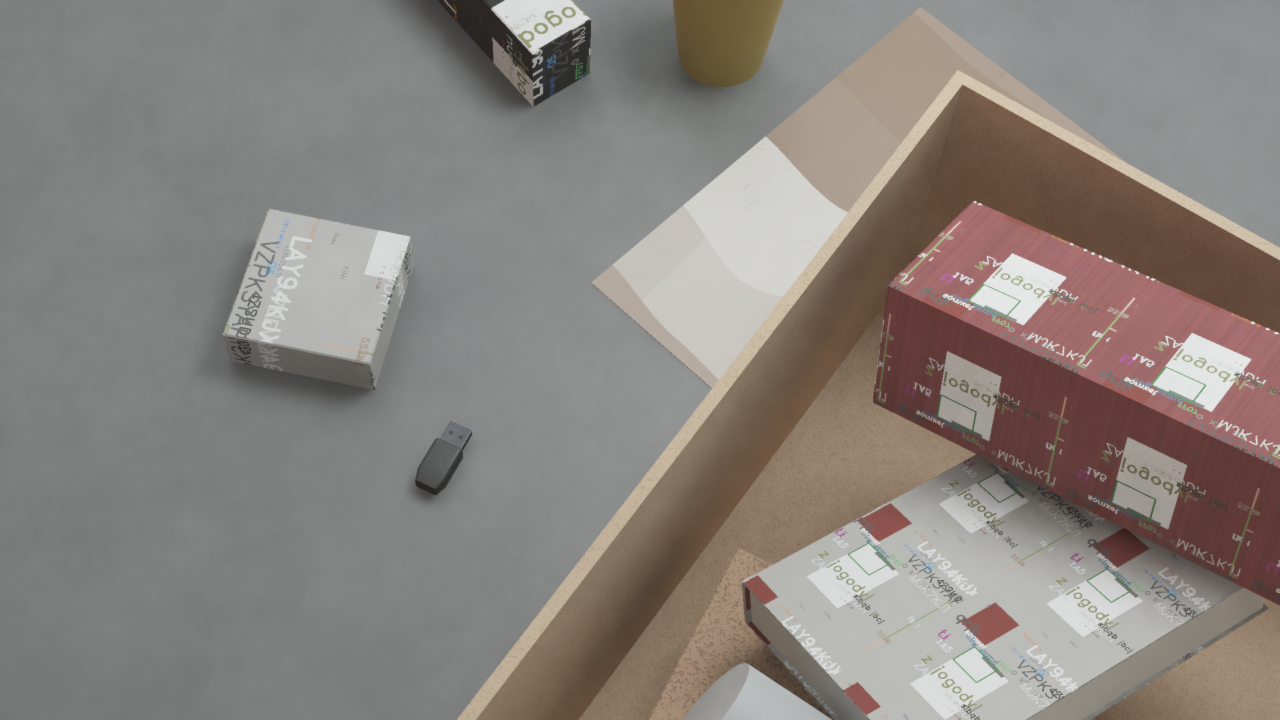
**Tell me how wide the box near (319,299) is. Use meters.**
Around 0.077 metres across.

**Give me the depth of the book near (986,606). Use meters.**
The camera is 0.757 metres from the book near (986,606).

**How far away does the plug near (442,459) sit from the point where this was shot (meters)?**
It's roughly 0.920 metres from the lens.

